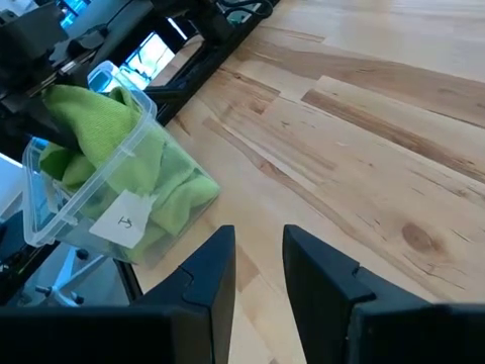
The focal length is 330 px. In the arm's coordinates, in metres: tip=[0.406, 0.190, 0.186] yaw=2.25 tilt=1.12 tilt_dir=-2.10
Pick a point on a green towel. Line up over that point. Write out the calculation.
Green towel: pixel (160, 173)
Spot straight below the gripper: (404, 339)
Gap right in the image ≈ -0.180 m
Gap up in the image ≈ 0.174 m
Image right, in the arm's axes = (cos(yaw), sin(yaw)) = (cos(2.25), sin(2.25)) = (-0.628, 0.778)
Image up, in the arm's axes = (-sin(yaw), cos(yaw)) = (-0.778, -0.628)
Move = gap right × image right + gap up × image up = -0.180 × (-0.628, 0.778) + 0.174 × (-0.778, -0.628) = (-0.022, -0.249) m
New position = tip + move = (0.406, 0.190) + (-0.022, -0.249) = (0.384, -0.059) m
Distance to move = √((-0.022)² + (-0.249)²) = 0.250 m
Lined up before moving (within 0.02 m)? 0.250 ≥ 0.02, so no
